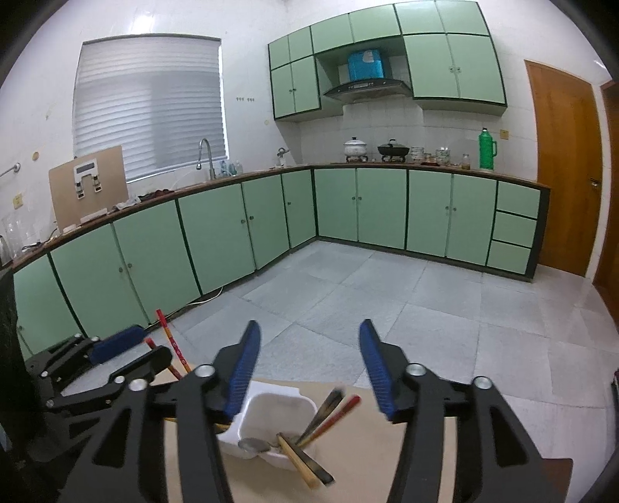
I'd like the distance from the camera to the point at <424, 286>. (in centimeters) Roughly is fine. 150 cm
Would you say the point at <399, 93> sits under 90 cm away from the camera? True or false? false
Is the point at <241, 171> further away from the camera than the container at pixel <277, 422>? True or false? true
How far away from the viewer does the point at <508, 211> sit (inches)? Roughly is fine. 49 in
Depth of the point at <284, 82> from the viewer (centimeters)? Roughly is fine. 202 cm
